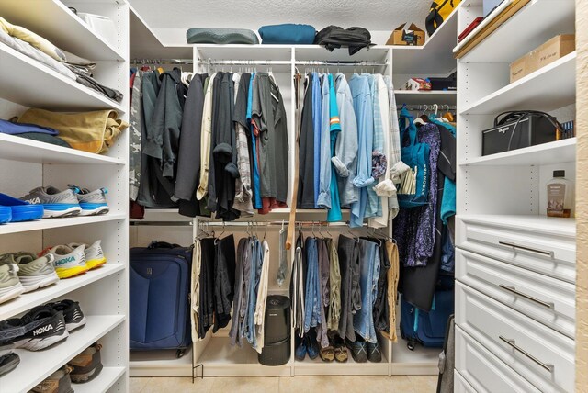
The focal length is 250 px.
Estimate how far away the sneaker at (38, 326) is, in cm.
98.7
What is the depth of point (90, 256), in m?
1.170
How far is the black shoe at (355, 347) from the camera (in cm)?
169.9
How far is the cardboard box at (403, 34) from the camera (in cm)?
172.7
